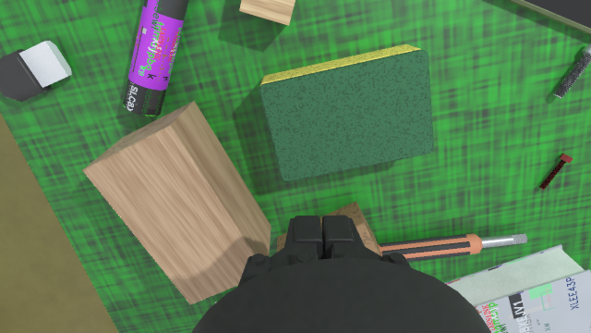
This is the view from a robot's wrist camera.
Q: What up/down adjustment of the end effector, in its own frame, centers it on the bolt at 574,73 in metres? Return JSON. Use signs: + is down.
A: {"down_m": -0.053}
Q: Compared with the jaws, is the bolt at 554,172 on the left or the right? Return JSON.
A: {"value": "right"}
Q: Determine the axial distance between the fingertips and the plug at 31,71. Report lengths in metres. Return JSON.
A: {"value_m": 0.081}
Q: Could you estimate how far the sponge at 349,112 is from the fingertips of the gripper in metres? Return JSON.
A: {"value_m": 0.074}
